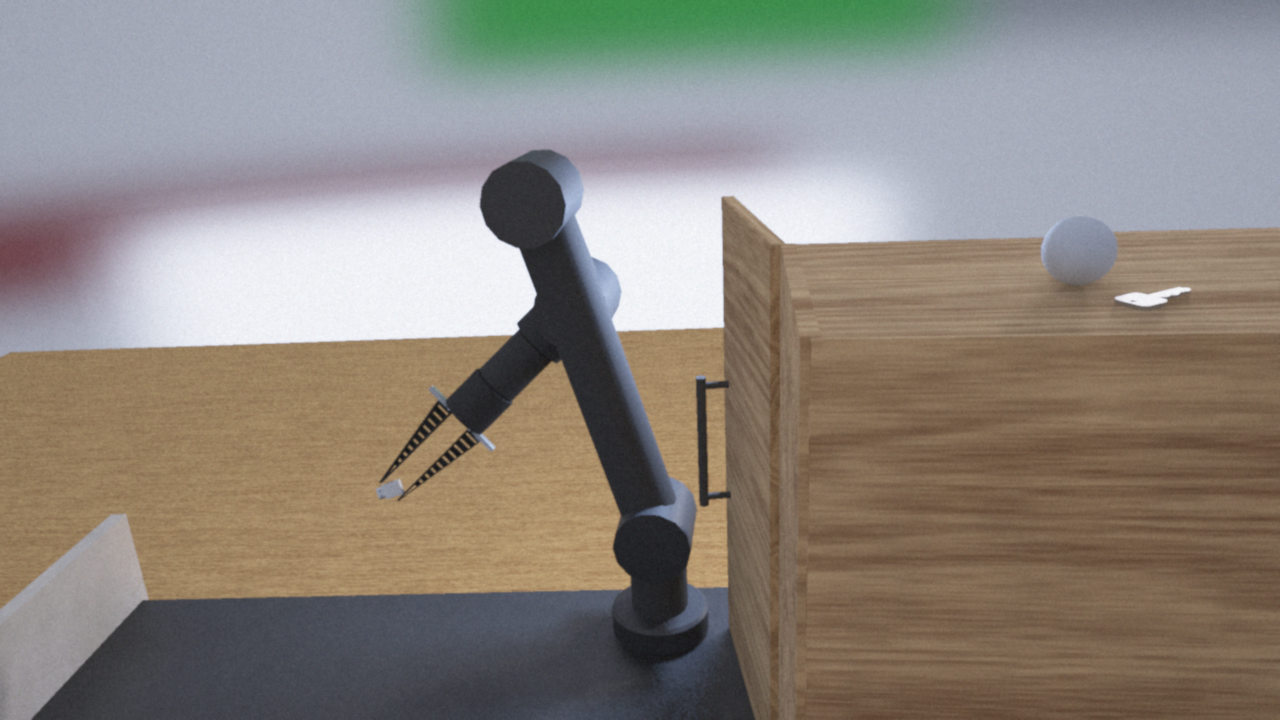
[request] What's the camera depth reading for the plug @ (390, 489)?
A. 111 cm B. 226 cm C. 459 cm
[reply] A.
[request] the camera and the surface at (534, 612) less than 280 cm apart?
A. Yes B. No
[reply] A.
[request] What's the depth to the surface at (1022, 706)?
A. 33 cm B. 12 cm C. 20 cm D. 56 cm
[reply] D.
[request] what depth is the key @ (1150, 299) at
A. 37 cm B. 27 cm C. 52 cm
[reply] C.
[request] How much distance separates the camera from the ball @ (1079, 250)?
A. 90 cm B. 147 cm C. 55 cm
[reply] C.
